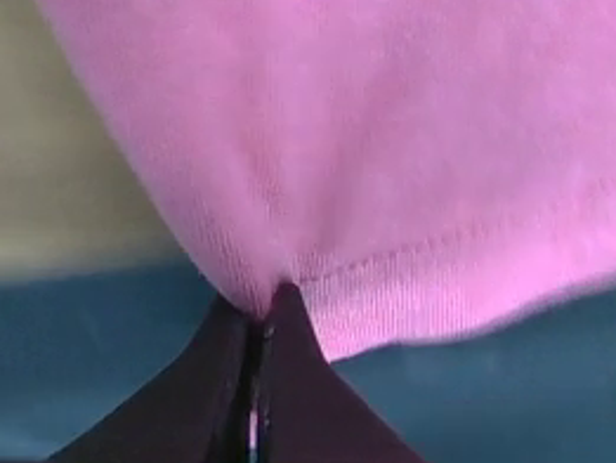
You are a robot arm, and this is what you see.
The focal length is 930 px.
Find the depth of the spot at (201,55). Answer in meters.
around 0.123 metres
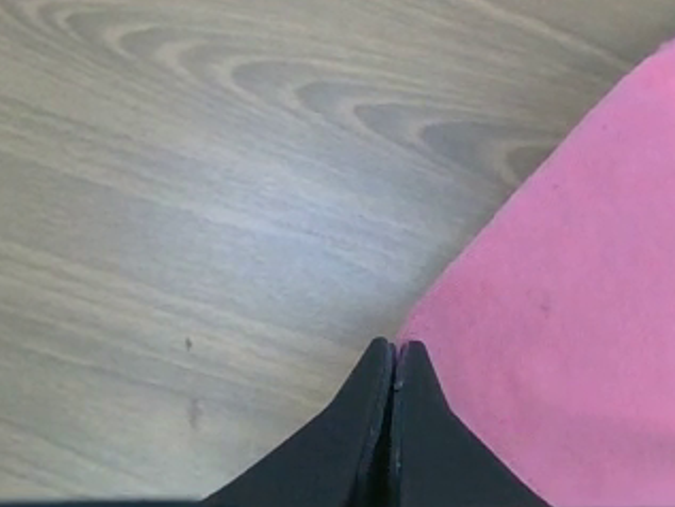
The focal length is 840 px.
Find the depth of the spot at (561,422). Answer in meters.
around 0.315 metres
